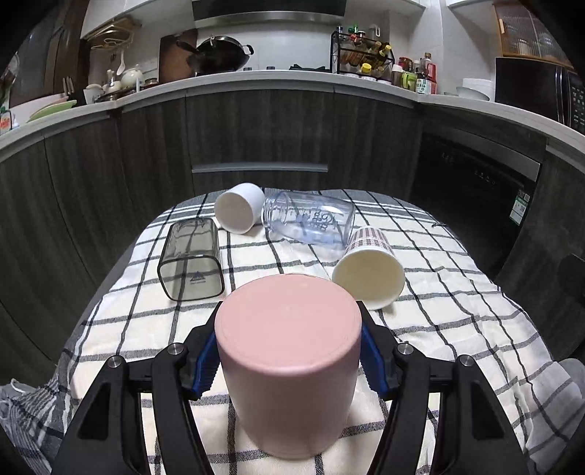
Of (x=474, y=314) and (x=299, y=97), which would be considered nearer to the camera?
(x=474, y=314)

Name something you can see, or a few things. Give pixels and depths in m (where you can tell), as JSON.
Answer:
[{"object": "pink cup", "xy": [289, 362], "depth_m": 0.063}, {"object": "plaid paper cup", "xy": [368, 272], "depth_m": 0.212}, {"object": "checked cloth", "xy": [457, 329], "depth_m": 0.193}, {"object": "clear jar", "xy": [311, 221]}, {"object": "white cup", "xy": [238, 212], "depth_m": 0.323}, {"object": "smoky square tumbler", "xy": [190, 265], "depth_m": 0.209}]

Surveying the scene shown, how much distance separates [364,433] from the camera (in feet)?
0.391

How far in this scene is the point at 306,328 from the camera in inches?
2.99

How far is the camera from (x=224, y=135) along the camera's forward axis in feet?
2.666

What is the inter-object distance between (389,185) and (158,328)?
1040 mm

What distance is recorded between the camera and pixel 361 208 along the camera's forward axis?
436 millimetres

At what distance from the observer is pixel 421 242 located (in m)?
0.342

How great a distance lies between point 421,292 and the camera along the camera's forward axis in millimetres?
247

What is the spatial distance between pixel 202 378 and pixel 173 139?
101.1 centimetres

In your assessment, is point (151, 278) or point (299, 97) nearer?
point (151, 278)

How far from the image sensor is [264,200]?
35.1 cm

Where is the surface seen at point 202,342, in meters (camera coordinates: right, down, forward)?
(-0.035, 0.038, 0.079)

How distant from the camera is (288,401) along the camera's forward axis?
0.217 ft

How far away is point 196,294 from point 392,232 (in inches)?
12.69

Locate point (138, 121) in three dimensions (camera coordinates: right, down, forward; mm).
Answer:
(-678, -569, 718)

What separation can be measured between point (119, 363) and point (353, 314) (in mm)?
94

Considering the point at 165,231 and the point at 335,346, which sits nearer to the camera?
the point at 335,346
